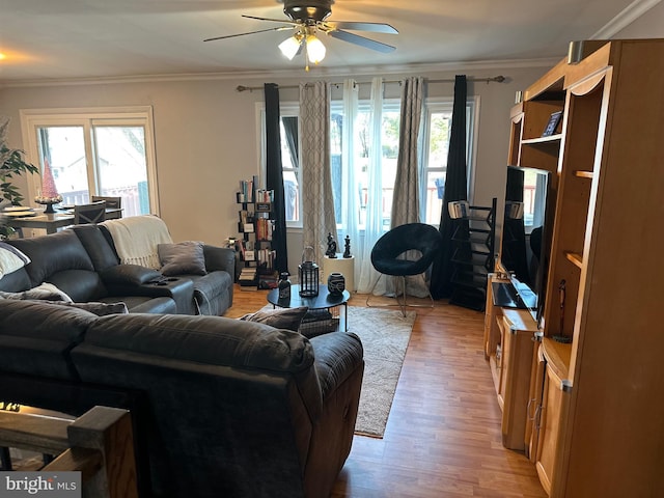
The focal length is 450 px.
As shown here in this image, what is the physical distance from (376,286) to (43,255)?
10.9ft

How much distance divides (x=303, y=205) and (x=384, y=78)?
1714 millimetres

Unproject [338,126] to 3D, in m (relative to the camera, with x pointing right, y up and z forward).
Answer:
(0.08, 1.44, 5.22)

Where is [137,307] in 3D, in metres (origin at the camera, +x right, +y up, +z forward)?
(-1.44, -0.43, 3.29)

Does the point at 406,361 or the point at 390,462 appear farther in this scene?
the point at 406,361

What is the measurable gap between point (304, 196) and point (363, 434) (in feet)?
10.8

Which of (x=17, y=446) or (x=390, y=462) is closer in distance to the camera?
(x=17, y=446)

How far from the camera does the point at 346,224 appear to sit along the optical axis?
5309 millimetres

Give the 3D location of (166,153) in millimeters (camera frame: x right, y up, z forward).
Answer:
(-2162, 1254, 5824)

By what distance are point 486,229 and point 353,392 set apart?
3321 mm

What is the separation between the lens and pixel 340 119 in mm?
5207

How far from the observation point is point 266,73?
5273 millimetres

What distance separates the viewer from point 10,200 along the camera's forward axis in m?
4.53

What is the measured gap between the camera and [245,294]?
5.22 metres

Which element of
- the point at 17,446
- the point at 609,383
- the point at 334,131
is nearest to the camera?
the point at 17,446

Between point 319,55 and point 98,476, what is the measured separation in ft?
9.07

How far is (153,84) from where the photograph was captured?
224 inches

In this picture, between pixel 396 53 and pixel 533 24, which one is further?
pixel 396 53

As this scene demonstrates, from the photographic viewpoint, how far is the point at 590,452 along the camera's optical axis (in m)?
1.84

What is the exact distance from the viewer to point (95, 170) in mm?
6234

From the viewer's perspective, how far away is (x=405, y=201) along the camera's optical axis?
16.4 ft

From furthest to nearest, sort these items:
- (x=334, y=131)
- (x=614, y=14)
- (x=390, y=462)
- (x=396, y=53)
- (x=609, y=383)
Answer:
(x=334, y=131), (x=396, y=53), (x=614, y=14), (x=390, y=462), (x=609, y=383)

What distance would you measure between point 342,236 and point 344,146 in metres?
1.05
